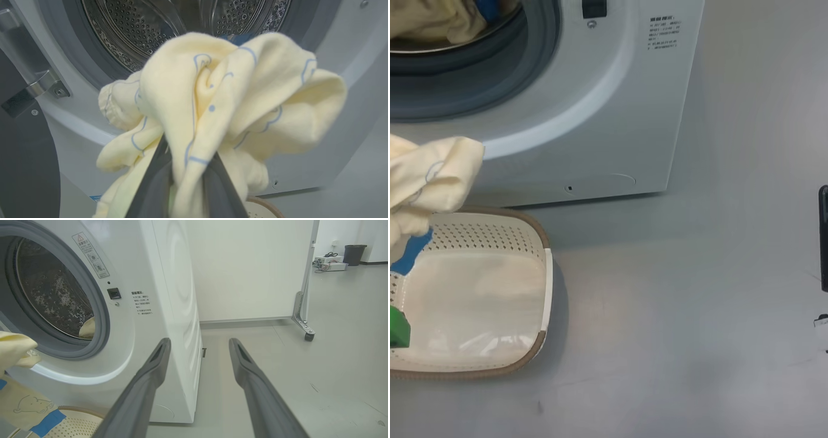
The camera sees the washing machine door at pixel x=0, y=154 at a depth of 159 mm.
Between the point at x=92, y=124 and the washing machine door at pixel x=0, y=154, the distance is 125 mm.
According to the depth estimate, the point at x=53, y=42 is 202 mm from the camera.
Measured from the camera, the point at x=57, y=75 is 219 mm away.
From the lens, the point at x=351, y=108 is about 302 mm away.
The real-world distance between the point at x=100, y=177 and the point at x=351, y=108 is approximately 458 mm.
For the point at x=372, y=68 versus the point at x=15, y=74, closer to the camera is the point at x=15, y=74.
